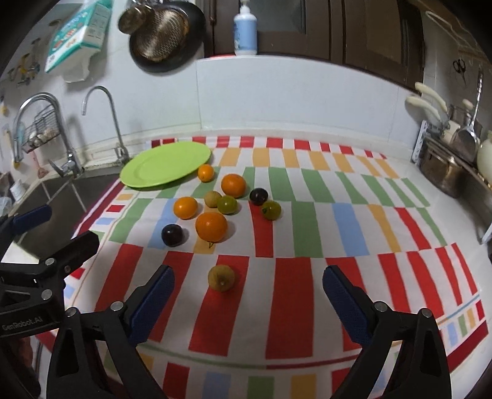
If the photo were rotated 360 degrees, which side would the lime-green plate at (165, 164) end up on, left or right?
left
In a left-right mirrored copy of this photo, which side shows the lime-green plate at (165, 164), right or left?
right
